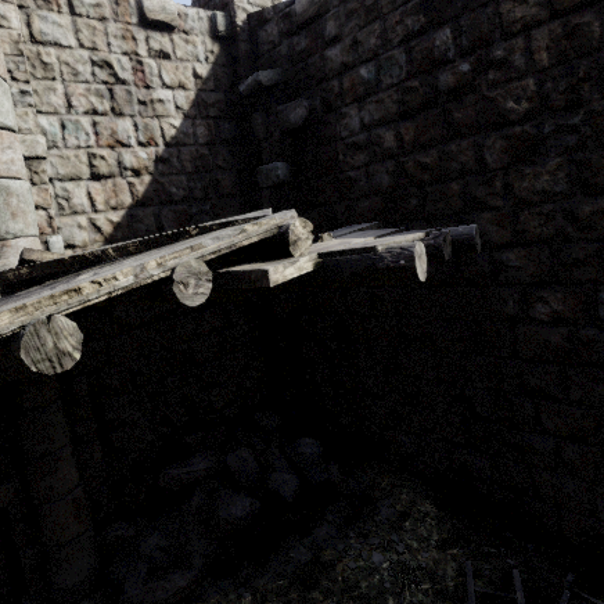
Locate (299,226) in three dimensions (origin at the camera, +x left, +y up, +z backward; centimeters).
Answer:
(3, 57, -331)

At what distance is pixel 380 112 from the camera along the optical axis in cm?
653

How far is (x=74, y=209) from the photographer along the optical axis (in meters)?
6.18

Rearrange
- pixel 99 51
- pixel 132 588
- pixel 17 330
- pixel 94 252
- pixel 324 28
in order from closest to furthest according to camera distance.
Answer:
pixel 17 330
pixel 94 252
pixel 132 588
pixel 99 51
pixel 324 28

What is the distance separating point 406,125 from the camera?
20.7ft

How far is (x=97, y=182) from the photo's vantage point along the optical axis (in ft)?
21.1

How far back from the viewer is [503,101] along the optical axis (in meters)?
5.43

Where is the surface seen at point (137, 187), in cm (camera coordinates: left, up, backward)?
(267, 185, -687)

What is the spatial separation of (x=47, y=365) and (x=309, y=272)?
2098 millimetres

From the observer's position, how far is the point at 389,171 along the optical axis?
6603 millimetres

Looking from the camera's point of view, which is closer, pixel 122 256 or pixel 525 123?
pixel 122 256

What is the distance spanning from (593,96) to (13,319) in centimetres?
568

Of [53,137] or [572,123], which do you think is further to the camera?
[53,137]

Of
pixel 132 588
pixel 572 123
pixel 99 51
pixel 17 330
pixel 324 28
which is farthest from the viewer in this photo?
pixel 324 28

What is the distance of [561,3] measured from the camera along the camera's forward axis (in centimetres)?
486

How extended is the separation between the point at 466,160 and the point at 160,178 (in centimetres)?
463

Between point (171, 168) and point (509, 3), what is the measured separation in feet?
16.8

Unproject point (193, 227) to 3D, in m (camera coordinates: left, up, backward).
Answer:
(1.05, 0.71, -4.10)

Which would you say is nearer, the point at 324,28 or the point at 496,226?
the point at 496,226

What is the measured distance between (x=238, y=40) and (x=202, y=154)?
2218 millimetres

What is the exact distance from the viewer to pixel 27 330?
2.00 metres

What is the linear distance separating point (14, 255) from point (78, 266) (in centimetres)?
171

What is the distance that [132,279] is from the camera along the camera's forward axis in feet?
8.14
